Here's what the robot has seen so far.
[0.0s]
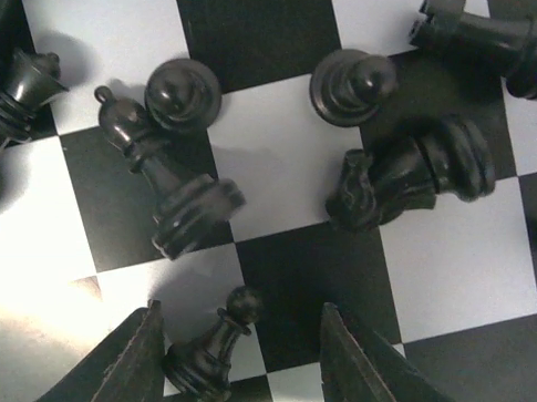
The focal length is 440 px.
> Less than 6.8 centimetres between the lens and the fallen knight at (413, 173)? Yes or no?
no
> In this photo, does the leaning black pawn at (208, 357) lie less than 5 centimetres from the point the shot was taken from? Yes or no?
no
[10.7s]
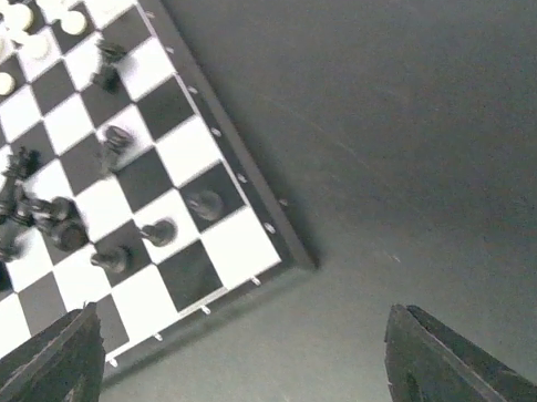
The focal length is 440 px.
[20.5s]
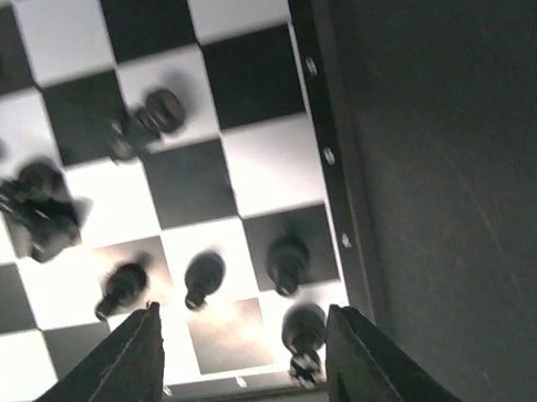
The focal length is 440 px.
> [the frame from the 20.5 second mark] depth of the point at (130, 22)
14.6 centimetres
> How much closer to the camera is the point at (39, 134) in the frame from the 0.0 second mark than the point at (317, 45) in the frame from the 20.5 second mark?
5.8 centimetres
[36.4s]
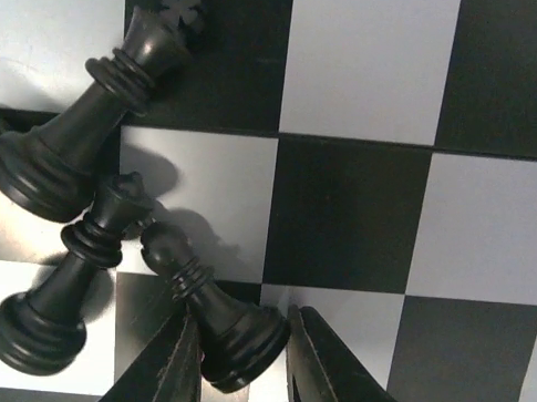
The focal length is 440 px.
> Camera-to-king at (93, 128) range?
7.3 centimetres
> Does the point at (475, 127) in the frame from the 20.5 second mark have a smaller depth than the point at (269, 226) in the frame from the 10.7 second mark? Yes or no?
yes
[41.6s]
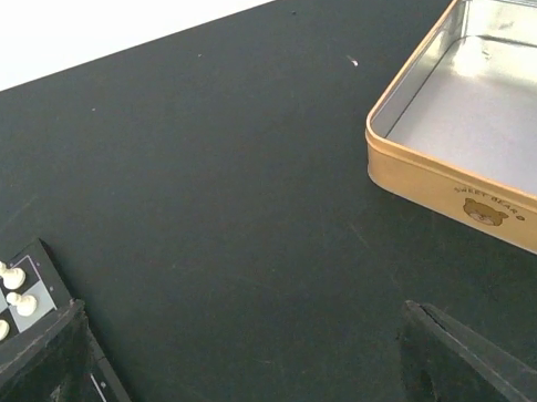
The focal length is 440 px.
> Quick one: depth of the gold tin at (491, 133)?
34.3 centimetres
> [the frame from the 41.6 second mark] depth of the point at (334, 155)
36.8 centimetres
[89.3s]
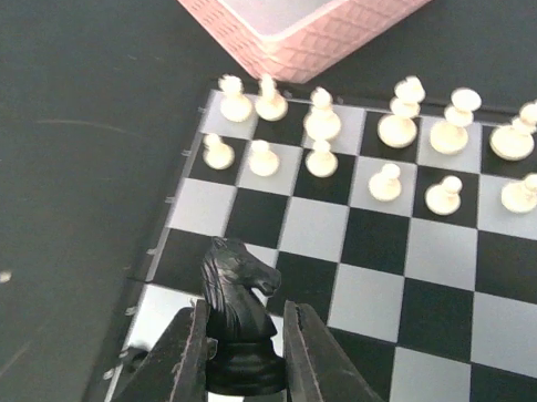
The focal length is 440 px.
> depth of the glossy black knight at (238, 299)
8.9 centimetres
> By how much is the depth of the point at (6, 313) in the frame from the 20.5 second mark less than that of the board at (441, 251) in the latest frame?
4.6 centimetres
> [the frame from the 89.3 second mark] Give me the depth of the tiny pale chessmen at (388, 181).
22.4 centimetres
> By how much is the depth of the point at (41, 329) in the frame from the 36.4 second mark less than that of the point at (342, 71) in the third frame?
8.3 centimetres
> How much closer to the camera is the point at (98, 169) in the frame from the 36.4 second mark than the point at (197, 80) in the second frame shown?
16.8 centimetres
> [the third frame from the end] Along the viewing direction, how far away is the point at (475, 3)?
8.3 centimetres
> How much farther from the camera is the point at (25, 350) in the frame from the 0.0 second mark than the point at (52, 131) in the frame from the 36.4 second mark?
2.3 centimetres
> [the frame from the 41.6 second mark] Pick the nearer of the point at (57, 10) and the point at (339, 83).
the point at (339, 83)
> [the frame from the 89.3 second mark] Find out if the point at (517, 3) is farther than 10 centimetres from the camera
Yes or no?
yes
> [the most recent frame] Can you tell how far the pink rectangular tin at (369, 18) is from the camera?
28.0 centimetres
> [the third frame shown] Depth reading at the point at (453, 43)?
15.9 centimetres
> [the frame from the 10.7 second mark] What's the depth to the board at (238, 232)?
23.3 centimetres
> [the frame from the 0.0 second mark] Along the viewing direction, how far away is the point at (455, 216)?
9.8 centimetres
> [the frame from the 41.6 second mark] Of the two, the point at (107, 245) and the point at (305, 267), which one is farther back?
the point at (107, 245)
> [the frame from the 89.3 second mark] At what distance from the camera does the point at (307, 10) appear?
31.4 centimetres
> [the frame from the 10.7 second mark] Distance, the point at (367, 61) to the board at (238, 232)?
12.0 centimetres
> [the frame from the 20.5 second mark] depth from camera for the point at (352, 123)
16.8 centimetres
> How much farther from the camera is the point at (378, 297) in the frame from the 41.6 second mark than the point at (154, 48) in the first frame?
21.0 centimetres
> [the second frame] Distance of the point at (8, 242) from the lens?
26.9 centimetres
